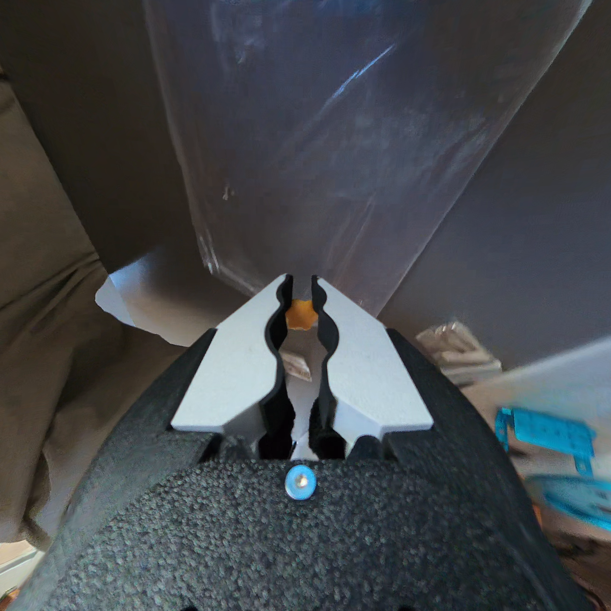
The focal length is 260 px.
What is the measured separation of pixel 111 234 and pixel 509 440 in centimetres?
46.1

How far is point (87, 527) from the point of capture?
4.7 centimetres

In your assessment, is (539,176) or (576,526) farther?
(576,526)

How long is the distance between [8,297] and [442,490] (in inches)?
15.27

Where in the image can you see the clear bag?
[330,148]

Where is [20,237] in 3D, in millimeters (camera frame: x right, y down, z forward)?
(-279, -66, 252)

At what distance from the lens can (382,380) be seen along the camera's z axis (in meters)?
0.075

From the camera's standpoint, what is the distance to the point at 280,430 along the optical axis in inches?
19.24

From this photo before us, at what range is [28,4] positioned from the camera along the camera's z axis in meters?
0.143

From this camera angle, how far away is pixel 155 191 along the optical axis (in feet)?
0.684

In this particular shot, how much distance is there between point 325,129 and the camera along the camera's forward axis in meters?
0.126

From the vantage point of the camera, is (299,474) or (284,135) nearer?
(299,474)

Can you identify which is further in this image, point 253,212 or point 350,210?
point 253,212

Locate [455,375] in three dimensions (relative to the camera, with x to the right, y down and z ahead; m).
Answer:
(0.120, 0.056, 0.206)

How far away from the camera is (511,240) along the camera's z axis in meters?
0.126

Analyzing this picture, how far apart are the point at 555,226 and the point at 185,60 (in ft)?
0.638

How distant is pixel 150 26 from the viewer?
0.413 feet

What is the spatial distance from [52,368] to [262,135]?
33.2 centimetres
